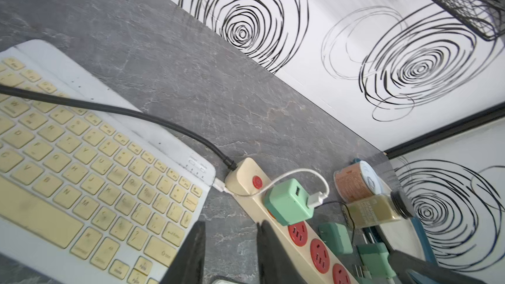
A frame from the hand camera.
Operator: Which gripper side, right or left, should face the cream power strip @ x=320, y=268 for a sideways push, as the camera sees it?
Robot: right
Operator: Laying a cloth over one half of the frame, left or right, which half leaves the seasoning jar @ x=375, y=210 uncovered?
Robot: left
